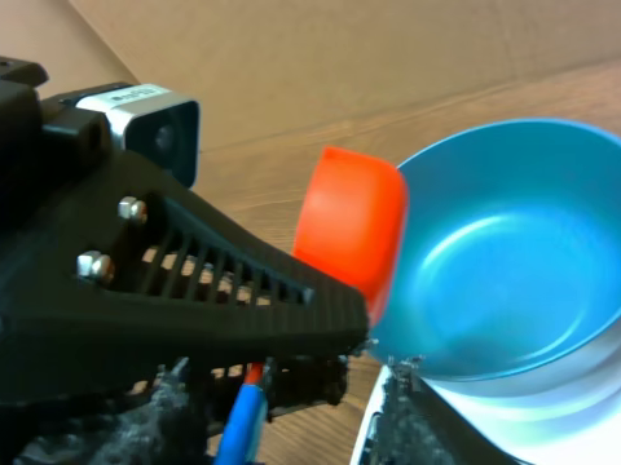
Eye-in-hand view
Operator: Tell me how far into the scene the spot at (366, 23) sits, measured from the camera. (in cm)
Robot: 48.0 centimeters.
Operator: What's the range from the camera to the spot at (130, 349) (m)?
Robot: 0.073 meters.
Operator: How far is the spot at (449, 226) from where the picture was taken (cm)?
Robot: 30.4 centimeters.
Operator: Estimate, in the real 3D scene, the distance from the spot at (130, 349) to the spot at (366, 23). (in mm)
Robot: 493 millimeters.
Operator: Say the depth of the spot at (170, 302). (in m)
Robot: 0.080 meters.
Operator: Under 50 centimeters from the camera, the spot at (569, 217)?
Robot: Yes.
